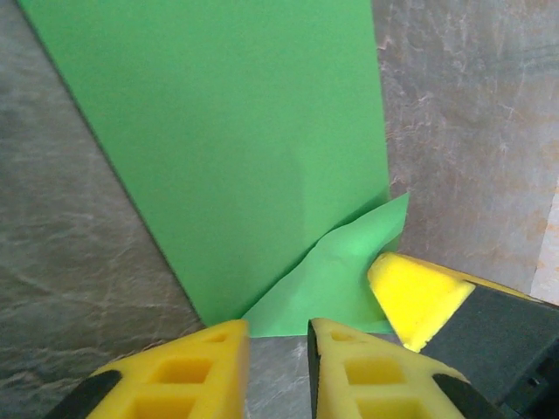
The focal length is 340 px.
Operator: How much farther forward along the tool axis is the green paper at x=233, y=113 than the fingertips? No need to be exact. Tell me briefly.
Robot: Still 25 mm.
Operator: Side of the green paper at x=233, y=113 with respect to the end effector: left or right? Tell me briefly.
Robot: My answer: left.
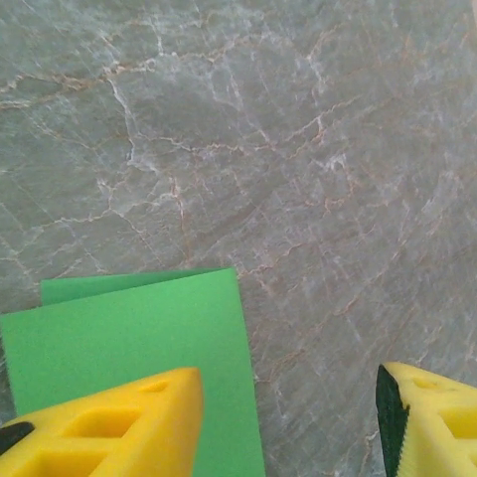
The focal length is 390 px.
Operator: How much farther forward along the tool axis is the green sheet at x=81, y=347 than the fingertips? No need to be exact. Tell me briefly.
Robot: Still 47 mm.
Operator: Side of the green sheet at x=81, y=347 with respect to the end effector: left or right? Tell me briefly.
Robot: My answer: left.
